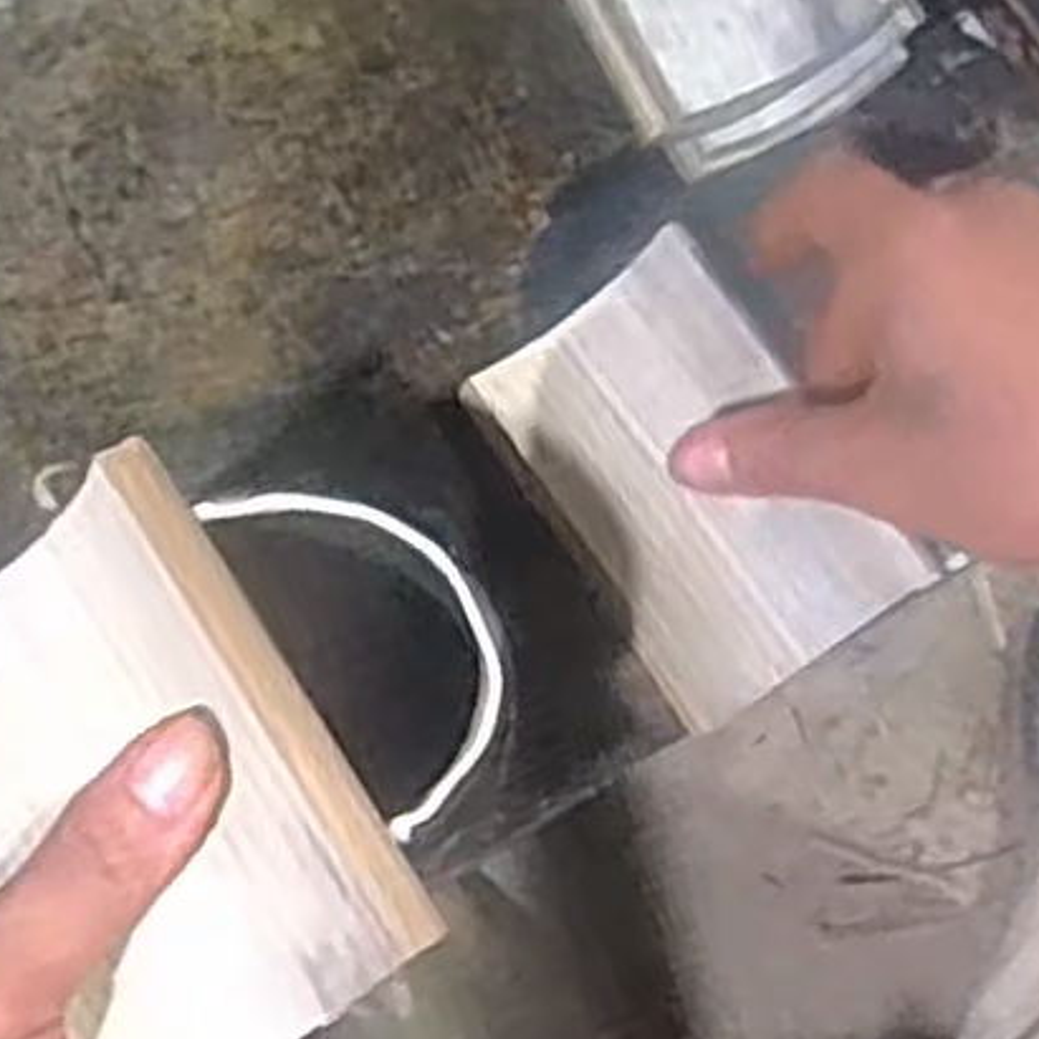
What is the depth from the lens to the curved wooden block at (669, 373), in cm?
45.4
